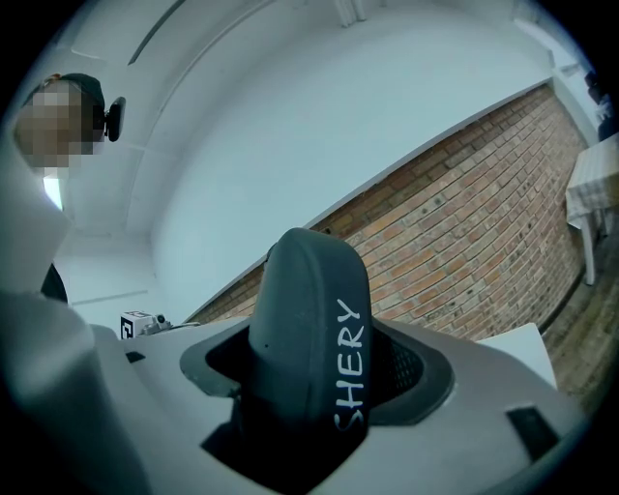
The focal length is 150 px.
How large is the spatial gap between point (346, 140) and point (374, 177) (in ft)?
0.715

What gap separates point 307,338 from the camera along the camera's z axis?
63 mm

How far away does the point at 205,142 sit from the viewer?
1.012 m

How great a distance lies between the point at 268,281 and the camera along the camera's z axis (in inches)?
3.54

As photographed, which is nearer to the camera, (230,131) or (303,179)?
(303,179)

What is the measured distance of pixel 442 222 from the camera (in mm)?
536

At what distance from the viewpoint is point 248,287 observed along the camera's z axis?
1014 mm

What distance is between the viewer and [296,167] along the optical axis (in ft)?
2.181

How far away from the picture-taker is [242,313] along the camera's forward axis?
3.478 ft

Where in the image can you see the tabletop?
(522, 347)

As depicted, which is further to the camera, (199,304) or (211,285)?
(199,304)

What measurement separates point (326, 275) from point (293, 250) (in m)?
0.027

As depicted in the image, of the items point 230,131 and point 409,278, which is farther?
point 230,131

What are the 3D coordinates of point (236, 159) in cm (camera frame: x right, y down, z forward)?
(-48.3, -59.3, 83.2)

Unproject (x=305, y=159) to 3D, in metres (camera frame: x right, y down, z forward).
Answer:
(-0.018, -0.430, 0.645)

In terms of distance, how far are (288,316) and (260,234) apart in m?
0.743

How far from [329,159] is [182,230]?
147.6 cm

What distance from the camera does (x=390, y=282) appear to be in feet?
2.109
